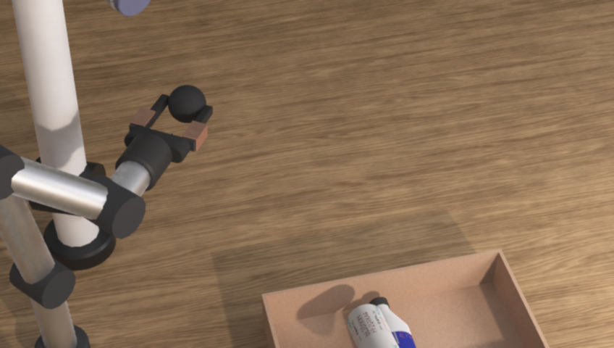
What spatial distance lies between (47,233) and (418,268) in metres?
0.61

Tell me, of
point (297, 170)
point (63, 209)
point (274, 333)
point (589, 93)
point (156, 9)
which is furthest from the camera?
point (156, 9)

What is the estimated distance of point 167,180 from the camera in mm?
1843

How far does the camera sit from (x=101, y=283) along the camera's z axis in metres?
1.68

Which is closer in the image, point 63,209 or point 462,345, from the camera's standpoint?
point 63,209

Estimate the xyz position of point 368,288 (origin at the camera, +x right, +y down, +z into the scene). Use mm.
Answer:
(94, 175, 1609)

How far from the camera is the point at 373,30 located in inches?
84.68

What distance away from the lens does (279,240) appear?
1743mm

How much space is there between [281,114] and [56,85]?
0.57m

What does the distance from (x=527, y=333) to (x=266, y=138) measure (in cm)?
62.0

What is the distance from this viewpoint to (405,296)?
5.403ft

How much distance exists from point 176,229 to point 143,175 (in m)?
0.38

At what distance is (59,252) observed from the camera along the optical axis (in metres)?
1.68

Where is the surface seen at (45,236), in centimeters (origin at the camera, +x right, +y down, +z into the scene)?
(-42.6, 10.2, 170.4)

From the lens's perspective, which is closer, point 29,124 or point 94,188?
point 94,188

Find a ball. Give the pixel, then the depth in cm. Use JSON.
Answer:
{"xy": [186, 103], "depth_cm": 151.7}

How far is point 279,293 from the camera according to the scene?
1.57 meters

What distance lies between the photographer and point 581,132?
1.93 m
